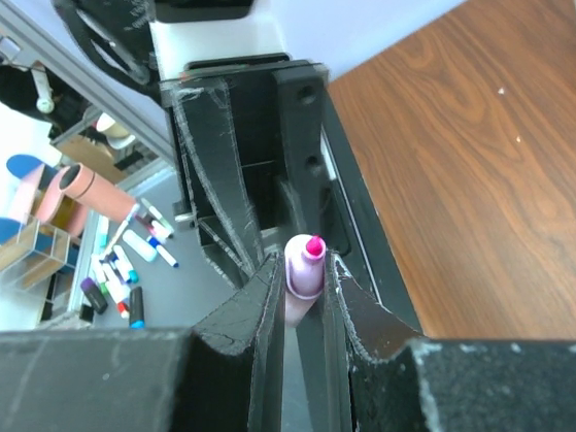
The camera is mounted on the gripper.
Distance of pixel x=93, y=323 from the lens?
approximately 73.1 centimetres

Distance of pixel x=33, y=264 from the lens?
approximately 210.7 centimetres

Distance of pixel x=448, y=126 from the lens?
approximately 54.1 centimetres

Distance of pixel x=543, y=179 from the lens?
approximately 43.3 centimetres

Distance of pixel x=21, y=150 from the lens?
approximately 263.5 centimetres

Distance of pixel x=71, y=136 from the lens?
approximately 139.1 centimetres

